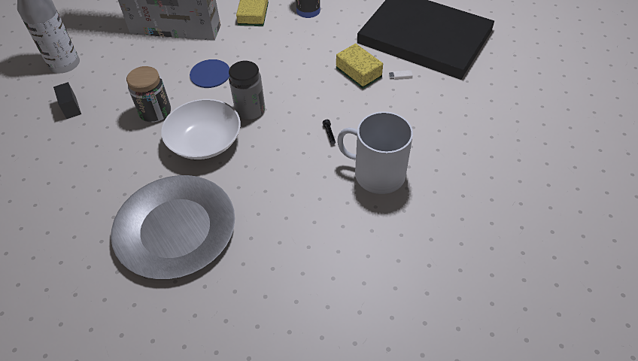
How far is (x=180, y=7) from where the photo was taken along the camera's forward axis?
1.162 m

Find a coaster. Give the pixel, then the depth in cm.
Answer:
(209, 73), 115.1 cm

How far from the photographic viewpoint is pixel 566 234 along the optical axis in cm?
90.2

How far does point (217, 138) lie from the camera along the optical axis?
3.413 ft

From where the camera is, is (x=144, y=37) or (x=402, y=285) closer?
(x=402, y=285)

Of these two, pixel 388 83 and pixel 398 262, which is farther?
pixel 388 83

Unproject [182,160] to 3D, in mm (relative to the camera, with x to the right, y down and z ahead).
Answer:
(-253, -37, 1014)

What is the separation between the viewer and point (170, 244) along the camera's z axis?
90.0 centimetres

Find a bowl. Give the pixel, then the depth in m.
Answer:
(201, 128), 1.055 m

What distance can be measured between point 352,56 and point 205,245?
0.495 meters

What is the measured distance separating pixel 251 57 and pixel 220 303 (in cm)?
57.0

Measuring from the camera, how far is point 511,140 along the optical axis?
1.027 meters

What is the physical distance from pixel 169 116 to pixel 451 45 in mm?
595

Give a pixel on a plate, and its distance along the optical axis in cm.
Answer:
[172,227], 92.1 cm

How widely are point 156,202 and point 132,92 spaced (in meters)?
0.221

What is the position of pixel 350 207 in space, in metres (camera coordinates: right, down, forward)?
(0.054, 0.047, 0.942)

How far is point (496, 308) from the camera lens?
2.709ft

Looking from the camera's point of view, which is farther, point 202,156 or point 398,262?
point 202,156

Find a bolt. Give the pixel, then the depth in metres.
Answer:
(329, 131), 1.034 metres

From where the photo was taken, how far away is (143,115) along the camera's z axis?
1055mm

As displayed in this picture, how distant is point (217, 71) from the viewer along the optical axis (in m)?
1.153
